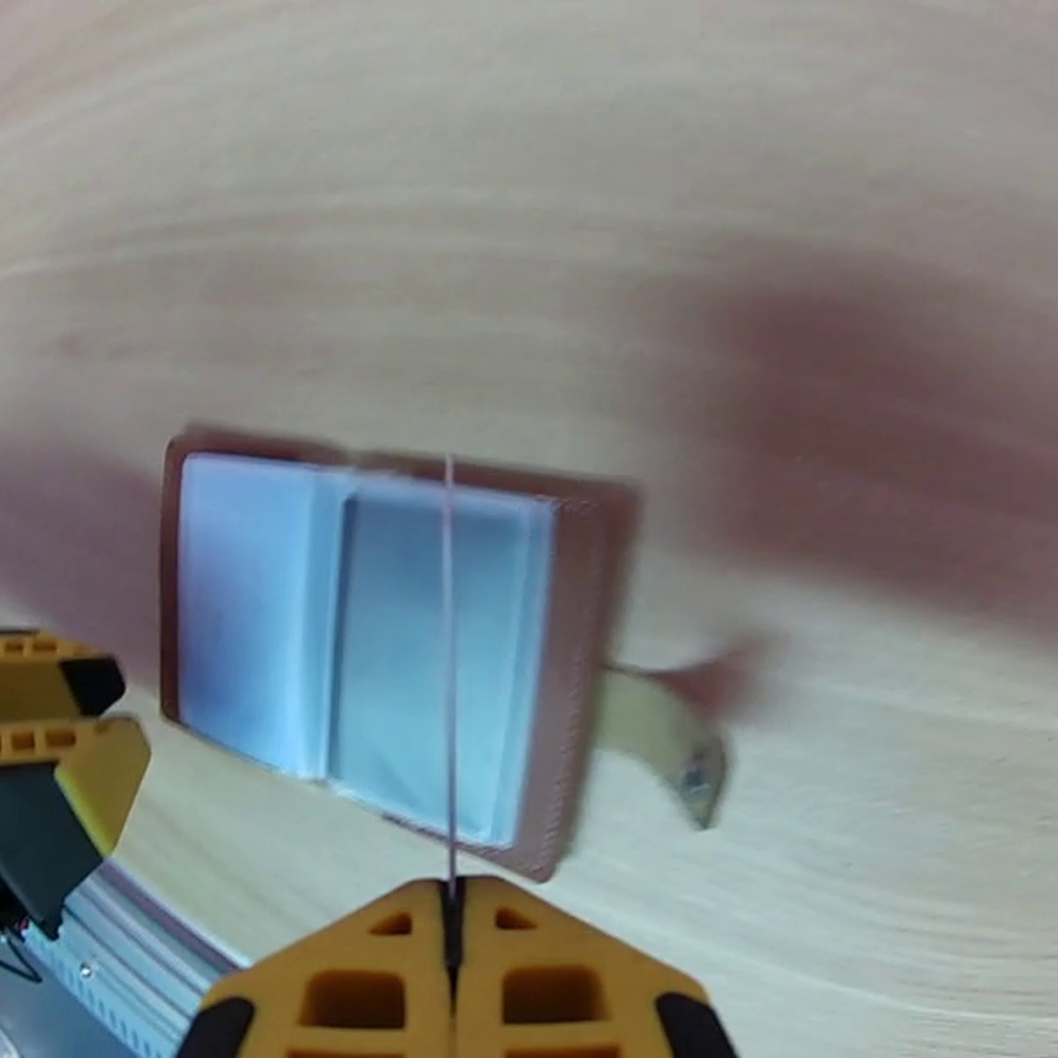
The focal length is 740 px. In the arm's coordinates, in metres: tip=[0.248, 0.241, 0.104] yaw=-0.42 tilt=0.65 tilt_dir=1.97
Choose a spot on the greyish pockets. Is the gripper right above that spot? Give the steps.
Greyish pockets: at (395, 644)
Where the gripper would land: (644, 723)
Offset right in the image ≈ -0.066 m
Offset up in the image ≈ 0.018 m
Image right, in the arm's axes = (cos(yaw), sin(yaw)) = (cos(-0.42), sin(-0.42)) = (0.913, -0.408)
Image up, in the arm's axes = (-sin(yaw), cos(yaw)) = (0.408, 0.913)
Move = offset right * image right + offset up * image up = -0.066 * (0.913, -0.408) + 0.018 * (0.408, 0.913) = (-0.053, 0.043) m
New position = tip + move = (0.248, 0.241) + (-0.053, 0.043) = (0.195, 0.284) m
Length of the move = sqrt((-0.053)^2 + 0.043^2) = 0.068 m
Lined up (within 0.02 m)? 0.068 >= 0.02, so no
